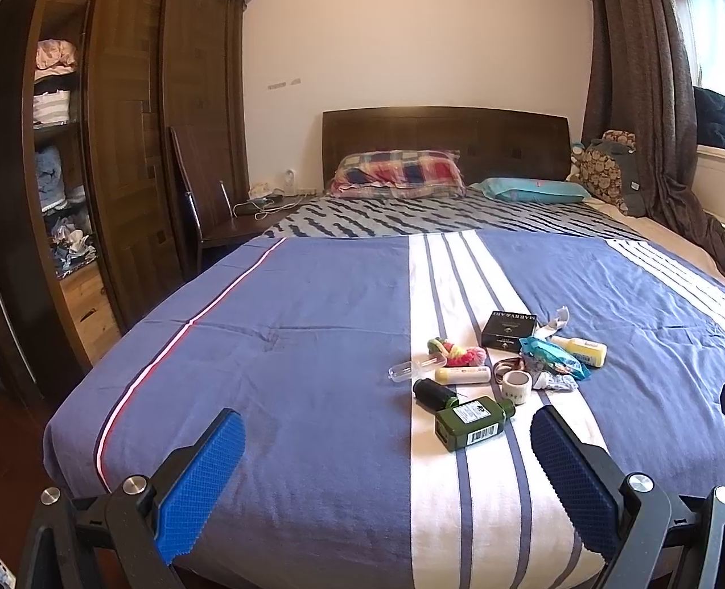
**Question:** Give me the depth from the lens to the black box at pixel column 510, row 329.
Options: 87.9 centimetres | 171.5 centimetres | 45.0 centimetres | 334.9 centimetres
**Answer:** 45.0 centimetres

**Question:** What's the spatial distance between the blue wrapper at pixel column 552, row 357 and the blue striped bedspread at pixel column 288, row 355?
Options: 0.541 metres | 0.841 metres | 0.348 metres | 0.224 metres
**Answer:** 0.348 metres

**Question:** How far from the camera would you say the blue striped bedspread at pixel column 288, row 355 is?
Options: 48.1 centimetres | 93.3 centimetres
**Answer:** 48.1 centimetres

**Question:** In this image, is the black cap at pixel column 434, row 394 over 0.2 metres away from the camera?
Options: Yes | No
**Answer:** Yes

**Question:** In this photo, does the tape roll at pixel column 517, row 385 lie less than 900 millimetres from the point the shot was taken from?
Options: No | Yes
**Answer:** Yes

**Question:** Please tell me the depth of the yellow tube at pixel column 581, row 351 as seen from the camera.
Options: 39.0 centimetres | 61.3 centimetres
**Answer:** 39.0 centimetres

